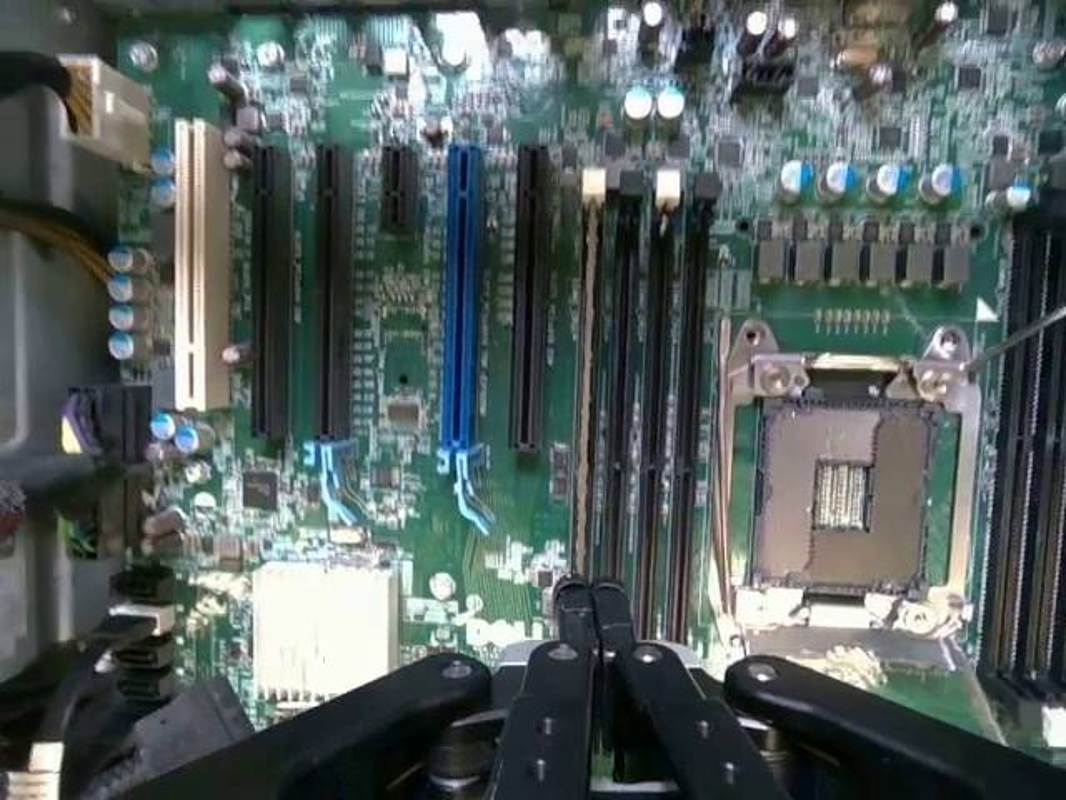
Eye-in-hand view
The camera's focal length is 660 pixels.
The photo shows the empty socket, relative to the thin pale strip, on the right.
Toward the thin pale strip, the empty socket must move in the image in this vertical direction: up.
